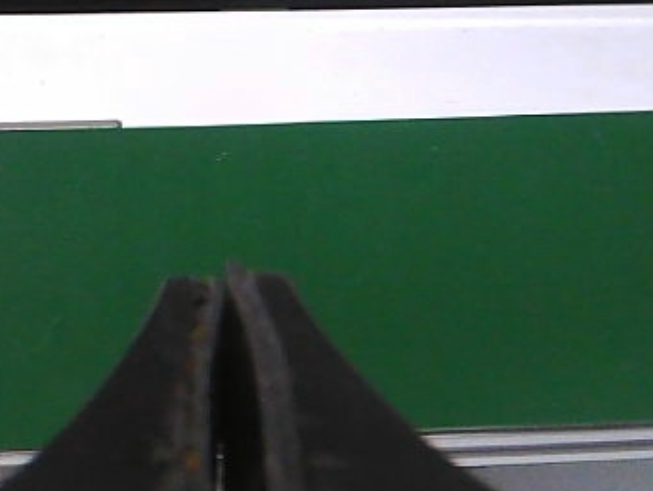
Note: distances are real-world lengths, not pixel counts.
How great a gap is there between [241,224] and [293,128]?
59 millimetres

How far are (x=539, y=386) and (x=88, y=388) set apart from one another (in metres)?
0.15

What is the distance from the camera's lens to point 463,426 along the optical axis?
323 millimetres

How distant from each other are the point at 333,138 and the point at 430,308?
9.3 centimetres

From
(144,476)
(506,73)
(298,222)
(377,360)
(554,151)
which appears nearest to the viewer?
(144,476)

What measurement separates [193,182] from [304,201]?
0.152 ft

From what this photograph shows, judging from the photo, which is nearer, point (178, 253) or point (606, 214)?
point (178, 253)

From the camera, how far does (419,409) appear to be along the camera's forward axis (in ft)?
1.07

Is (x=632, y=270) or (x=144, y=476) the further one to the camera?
(x=632, y=270)

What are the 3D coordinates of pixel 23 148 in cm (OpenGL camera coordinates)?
(-12.7, 4.0, -38.3)

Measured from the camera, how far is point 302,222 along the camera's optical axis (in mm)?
373

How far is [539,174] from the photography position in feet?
1.32

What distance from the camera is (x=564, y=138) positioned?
41.9 cm

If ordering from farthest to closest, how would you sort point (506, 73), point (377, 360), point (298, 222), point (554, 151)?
point (506, 73)
point (554, 151)
point (298, 222)
point (377, 360)

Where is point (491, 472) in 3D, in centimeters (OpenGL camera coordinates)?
(5.5, -7.6, -34.1)

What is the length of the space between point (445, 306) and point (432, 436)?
0.170ft

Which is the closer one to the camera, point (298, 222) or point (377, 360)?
point (377, 360)

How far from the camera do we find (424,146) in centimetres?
40.7

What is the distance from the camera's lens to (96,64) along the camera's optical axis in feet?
1.73

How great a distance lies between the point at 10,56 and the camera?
52.6cm

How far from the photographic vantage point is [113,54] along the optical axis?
1.757 ft

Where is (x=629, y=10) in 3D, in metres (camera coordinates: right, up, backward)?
(0.190, 0.149, -0.607)

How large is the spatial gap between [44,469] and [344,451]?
0.077ft
